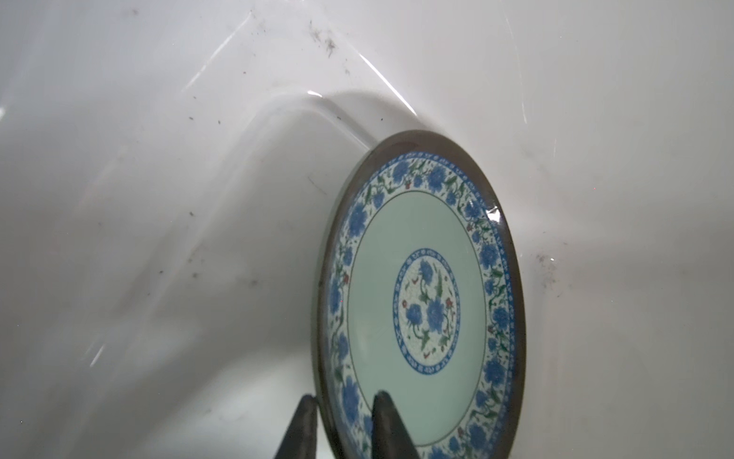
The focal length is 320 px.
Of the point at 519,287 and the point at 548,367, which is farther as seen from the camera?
the point at 548,367

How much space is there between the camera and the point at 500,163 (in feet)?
0.614

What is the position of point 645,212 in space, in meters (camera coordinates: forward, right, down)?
(0.183, 0.149, -0.009)

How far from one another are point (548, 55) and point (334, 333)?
0.432ft

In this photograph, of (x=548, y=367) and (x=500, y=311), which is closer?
(x=500, y=311)

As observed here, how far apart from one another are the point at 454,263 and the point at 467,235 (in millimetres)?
17

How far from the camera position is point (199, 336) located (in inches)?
4.06

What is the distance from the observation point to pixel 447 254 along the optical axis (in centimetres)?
16.8

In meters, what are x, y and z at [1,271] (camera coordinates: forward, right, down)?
(0.070, -0.088, 0.010)

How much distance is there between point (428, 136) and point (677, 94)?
93 mm

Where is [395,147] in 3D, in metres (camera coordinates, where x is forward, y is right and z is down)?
(0.138, 0.012, -0.033)

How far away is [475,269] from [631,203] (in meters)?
0.088

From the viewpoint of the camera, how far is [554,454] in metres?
0.198

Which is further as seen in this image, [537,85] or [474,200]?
[474,200]

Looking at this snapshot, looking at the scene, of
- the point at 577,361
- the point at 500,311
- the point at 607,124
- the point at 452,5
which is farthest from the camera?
the point at 577,361

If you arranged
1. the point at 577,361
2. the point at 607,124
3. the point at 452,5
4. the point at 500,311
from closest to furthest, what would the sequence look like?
the point at 452,5
the point at 607,124
the point at 500,311
the point at 577,361

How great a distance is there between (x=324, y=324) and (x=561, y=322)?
19.7cm

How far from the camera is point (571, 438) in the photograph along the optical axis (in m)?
0.197

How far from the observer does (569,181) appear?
0.598 feet

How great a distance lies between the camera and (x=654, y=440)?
6.88 inches

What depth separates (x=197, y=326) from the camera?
0.103 metres

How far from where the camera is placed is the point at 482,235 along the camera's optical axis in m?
0.184

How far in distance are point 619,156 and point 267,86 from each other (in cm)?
16.5
